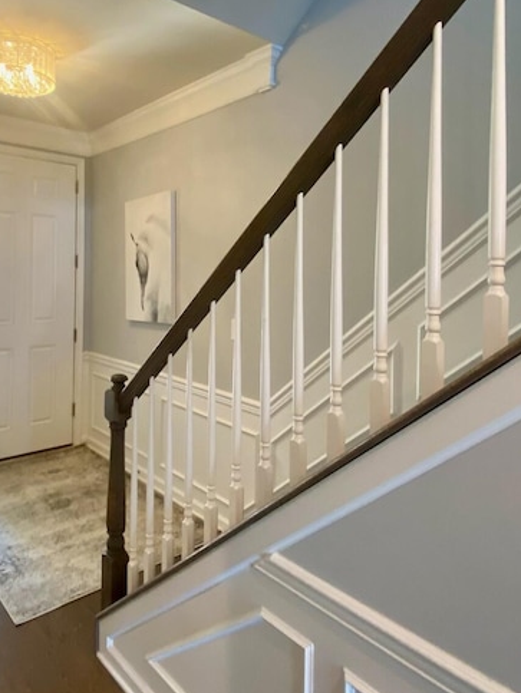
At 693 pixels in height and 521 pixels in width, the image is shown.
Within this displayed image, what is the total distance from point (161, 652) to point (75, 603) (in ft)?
2.61

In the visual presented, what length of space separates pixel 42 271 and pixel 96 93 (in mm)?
1469

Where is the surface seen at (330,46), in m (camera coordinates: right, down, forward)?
(0.32, -1.39, 2.19)

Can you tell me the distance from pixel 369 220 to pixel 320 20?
98 centimetres

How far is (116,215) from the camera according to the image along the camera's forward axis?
143 inches

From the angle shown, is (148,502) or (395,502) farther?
(148,502)

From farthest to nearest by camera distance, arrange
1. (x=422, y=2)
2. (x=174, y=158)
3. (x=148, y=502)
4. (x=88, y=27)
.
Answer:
(x=174, y=158)
(x=88, y=27)
(x=148, y=502)
(x=422, y=2)

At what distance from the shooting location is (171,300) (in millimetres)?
3193

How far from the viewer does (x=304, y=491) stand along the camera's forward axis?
47.9 inches

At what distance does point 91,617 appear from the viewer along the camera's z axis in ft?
7.41

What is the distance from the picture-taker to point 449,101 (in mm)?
1830

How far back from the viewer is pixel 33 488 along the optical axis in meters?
3.32

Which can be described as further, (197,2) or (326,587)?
(197,2)

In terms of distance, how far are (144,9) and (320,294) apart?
152 centimetres

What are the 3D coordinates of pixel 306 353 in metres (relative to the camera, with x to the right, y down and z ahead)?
(0.20, 0.01, 2.43)

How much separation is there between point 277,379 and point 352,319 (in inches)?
19.2

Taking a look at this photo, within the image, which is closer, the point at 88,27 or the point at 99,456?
the point at 88,27

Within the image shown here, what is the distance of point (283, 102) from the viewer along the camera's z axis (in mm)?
2422

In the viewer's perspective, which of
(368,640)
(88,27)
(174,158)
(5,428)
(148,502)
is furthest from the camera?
(5,428)

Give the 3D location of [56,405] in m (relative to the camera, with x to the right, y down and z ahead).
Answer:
(-1.68, 0.46, 3.98)

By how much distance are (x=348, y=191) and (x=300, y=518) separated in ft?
4.93

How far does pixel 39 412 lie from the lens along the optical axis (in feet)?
12.7

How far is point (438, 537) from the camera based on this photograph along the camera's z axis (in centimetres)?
99
